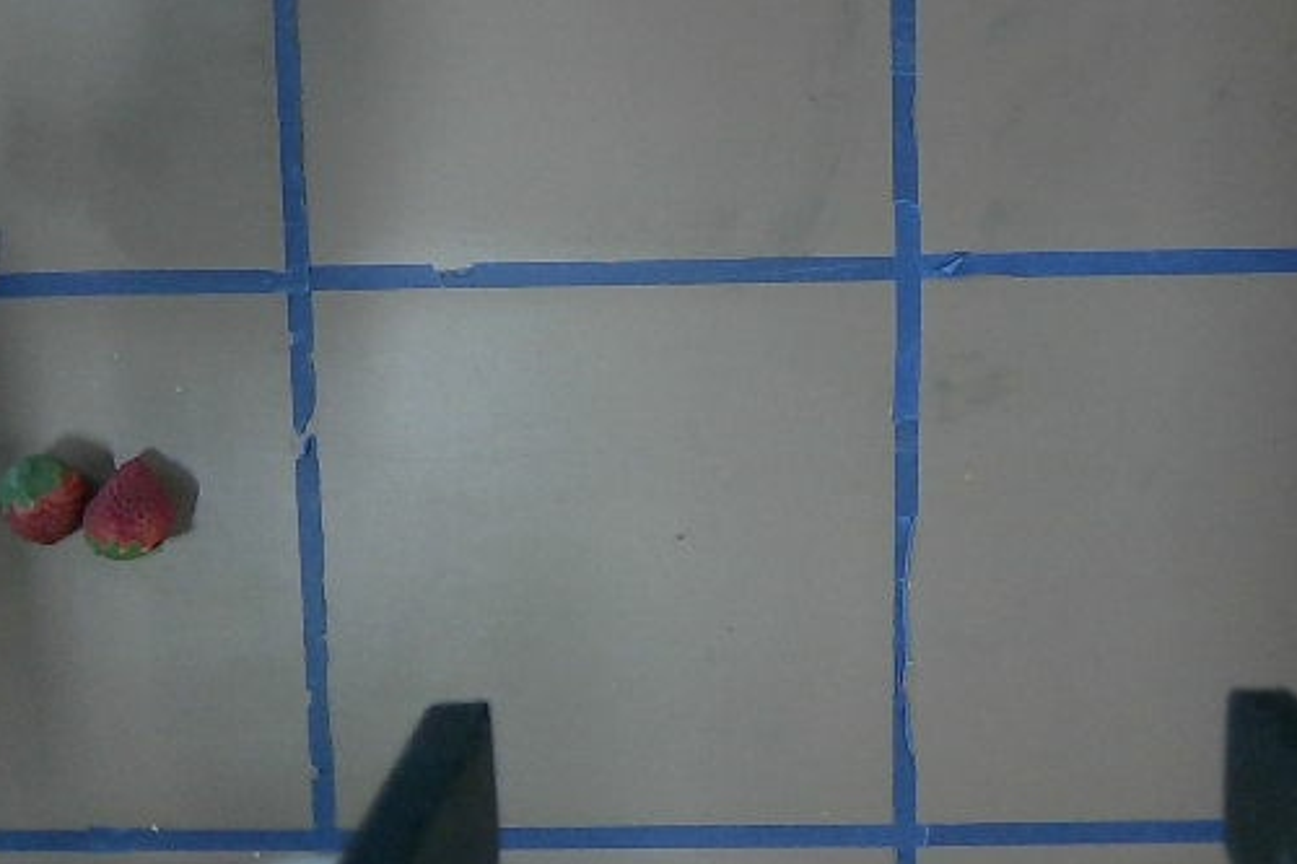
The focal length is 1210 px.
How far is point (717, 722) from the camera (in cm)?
49.6
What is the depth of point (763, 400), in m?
0.48
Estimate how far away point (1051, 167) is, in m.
0.47
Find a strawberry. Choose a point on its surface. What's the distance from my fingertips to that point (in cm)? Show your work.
Where the fingertips would meet: pixel (852, 726), depth: about 16.0 cm
Strawberry: pixel (40, 496), depth: about 46.2 cm
Forward = object depth - fingertip depth = 46.2 - 16.0 = 30.2 cm
Right of the fingertips: about -28.9 cm
Down from the fingertips: about 2.1 cm
Straight-line distance = sqrt(forward^2 + right^2 + down^2) = sqrt(30.2^2 + (-28.9)^2 + 2.1^2) = 41.9 cm
